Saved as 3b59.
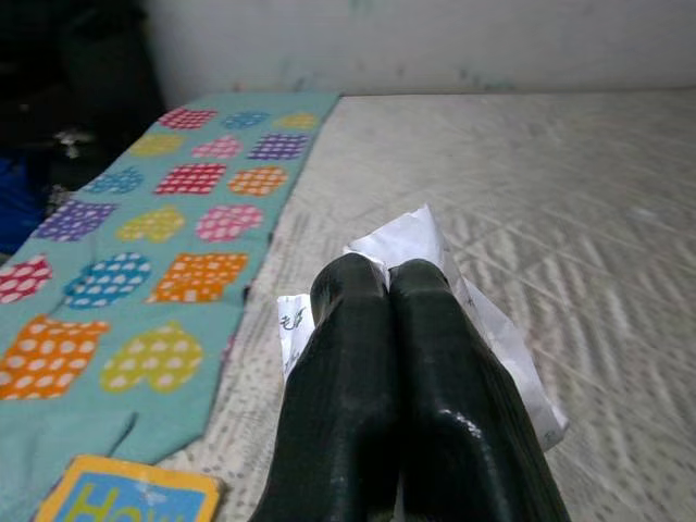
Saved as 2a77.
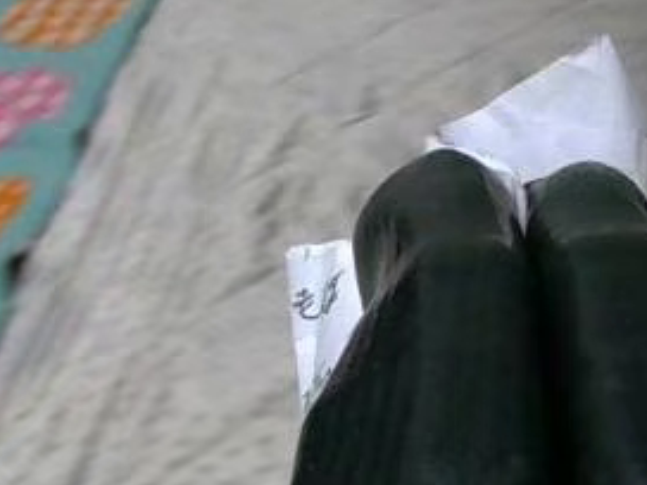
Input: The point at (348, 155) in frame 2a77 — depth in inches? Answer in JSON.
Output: {"value_in": 28.3}
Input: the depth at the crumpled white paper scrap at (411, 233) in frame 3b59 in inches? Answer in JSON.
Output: {"value_in": 4.7}
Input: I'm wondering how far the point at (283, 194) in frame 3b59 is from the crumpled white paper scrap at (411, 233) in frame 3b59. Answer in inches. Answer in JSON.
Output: {"value_in": 31.1}
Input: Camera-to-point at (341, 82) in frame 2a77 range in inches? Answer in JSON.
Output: {"value_in": 31.4}
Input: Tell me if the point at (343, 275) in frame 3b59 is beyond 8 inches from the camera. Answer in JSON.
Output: {"value": false}
